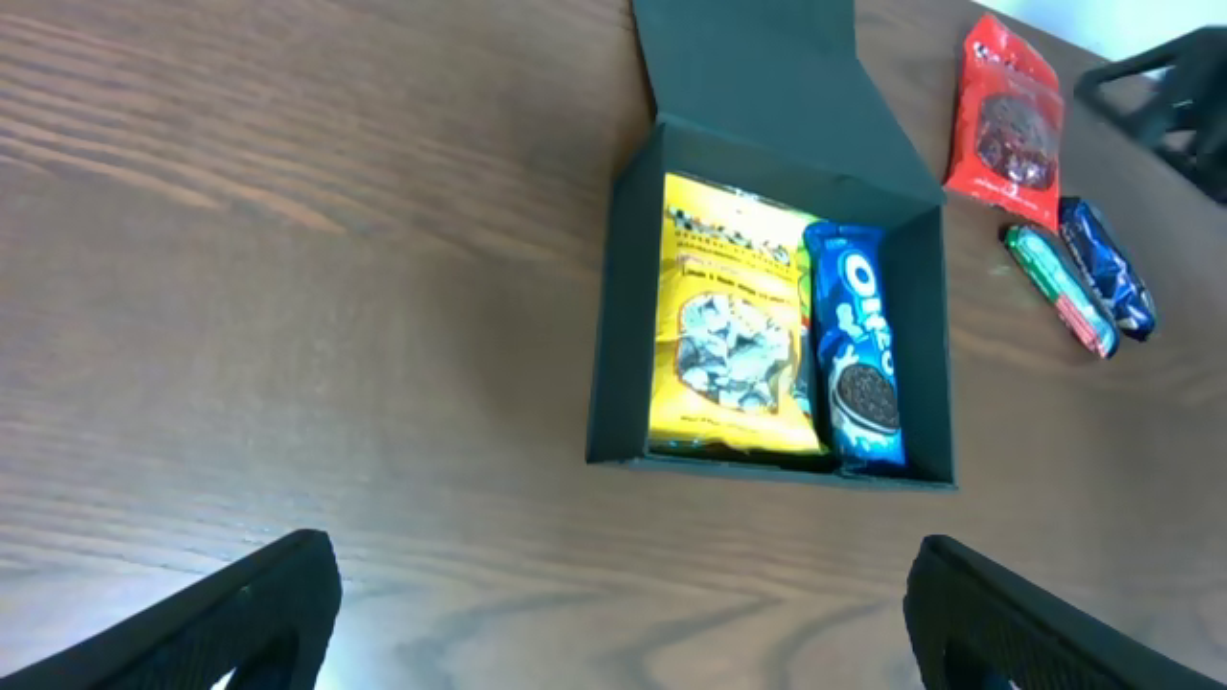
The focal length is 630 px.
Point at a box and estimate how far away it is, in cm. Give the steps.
Position in the image: (777, 127)
Opposite edges: (609, 225), (942, 249)
Apparent size = √((942 - 609)² + (249 - 225)²) = 334 px
Actual size ≈ 21.0 cm
Distance from the camera = focal length · actual size / apparent size = 630 · 21.0 / 334 = 39.6 cm
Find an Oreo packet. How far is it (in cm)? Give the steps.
Position in the image: (854, 353)
Opposite edges: (815, 347), (891, 339)
Apparent size = √((891 - 815)² + (347 - 339)²) = 76 px
Actual size ≈ 4.7 cm
Distance from the camera = focal length · actual size / apparent size = 630 · 4.7 / 76 = 39.0 cm
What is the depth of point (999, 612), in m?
0.073
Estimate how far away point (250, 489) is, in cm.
30.5
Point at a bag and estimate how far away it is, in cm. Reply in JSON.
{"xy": [1011, 106], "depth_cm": 52.5}
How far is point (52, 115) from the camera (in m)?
0.308
